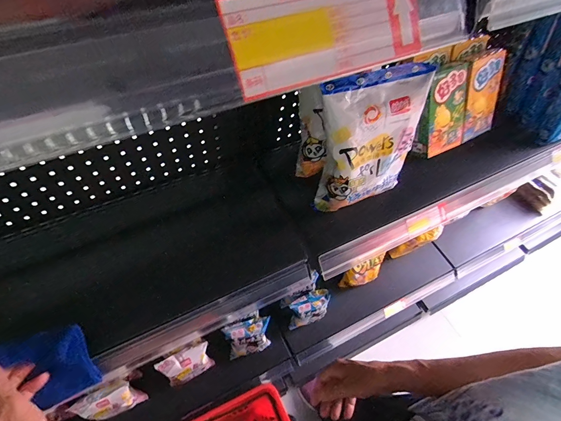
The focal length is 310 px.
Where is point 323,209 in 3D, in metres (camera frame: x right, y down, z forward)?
(0.076, -0.002, 0.547)

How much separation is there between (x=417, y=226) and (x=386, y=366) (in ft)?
0.808

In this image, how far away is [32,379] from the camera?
1.136 ft

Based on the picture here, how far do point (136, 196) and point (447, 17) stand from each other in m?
0.505

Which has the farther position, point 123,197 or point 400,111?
point 123,197

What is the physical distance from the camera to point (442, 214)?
586 mm

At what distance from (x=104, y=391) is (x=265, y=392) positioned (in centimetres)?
41.7

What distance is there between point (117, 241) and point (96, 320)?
0.459ft

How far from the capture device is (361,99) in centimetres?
41.7

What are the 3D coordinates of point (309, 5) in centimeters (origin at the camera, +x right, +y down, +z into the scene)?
(1.2, -8.5, 13.0)

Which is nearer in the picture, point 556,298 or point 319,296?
point 319,296

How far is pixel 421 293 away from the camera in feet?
3.564

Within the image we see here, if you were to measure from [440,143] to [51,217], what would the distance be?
697 mm

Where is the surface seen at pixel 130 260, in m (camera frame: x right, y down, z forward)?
(-0.277, 0.094, 0.549)

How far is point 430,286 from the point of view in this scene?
3.578 ft

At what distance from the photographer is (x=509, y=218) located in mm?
1222

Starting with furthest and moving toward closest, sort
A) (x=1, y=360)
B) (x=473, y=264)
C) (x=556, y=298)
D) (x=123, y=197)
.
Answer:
(x=556, y=298), (x=473, y=264), (x=123, y=197), (x=1, y=360)

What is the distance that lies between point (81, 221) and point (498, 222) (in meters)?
1.384

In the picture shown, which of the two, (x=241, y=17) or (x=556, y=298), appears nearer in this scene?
(x=241, y=17)

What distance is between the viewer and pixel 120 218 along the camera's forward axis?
0.529 meters

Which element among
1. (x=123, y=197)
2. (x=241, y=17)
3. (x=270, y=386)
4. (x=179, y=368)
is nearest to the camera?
(x=241, y=17)

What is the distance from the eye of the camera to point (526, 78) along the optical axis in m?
0.609

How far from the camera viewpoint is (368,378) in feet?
1.536
